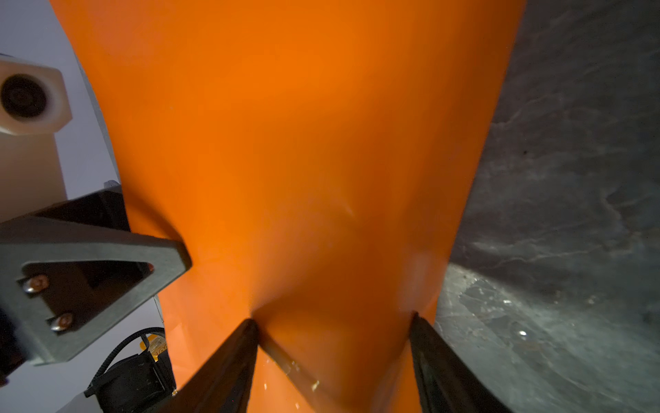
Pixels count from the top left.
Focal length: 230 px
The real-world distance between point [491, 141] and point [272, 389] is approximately 134 mm.
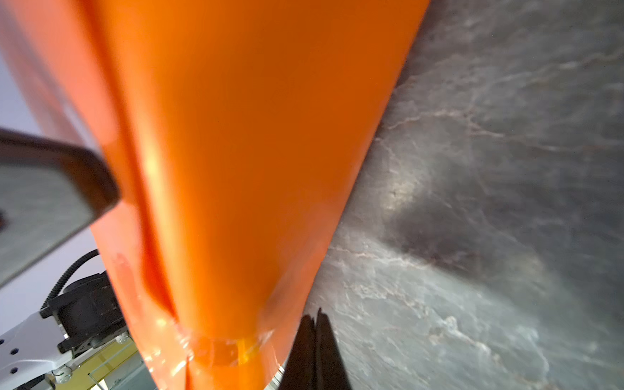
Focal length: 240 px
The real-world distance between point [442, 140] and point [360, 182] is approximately 36 mm.
